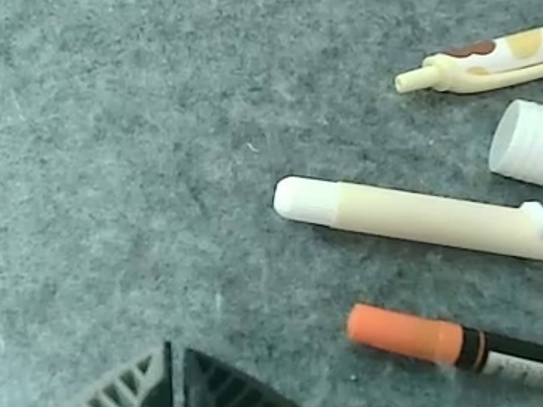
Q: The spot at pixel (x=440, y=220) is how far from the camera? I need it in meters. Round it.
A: I'd say 0.17m.
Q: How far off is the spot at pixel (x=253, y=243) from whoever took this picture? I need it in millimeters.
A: The camera is 178mm from the spot at pixel (x=253, y=243).
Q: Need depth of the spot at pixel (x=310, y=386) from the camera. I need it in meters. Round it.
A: Estimated at 0.16m.
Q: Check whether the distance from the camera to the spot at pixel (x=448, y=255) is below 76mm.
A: no
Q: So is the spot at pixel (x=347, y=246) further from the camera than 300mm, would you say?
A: no
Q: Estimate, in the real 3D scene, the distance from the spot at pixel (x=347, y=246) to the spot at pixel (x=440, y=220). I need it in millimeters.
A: approx 24mm
